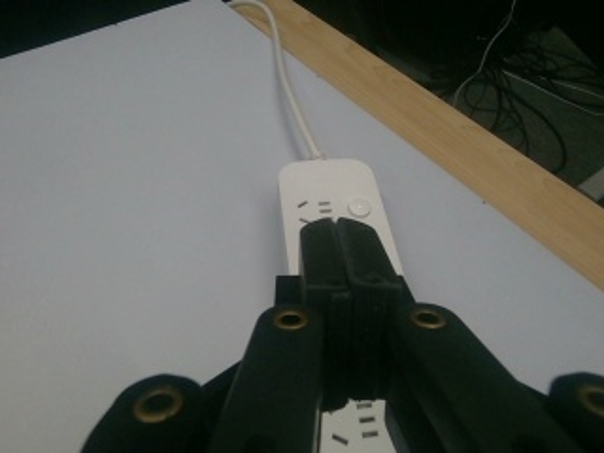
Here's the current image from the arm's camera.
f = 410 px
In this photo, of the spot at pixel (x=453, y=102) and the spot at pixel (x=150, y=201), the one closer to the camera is the spot at pixel (x=150, y=201).
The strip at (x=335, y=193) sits 27.7 cm from the camera.
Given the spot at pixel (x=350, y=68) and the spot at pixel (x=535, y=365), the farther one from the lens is the spot at pixel (x=350, y=68).
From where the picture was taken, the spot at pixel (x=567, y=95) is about 162.8 cm away.
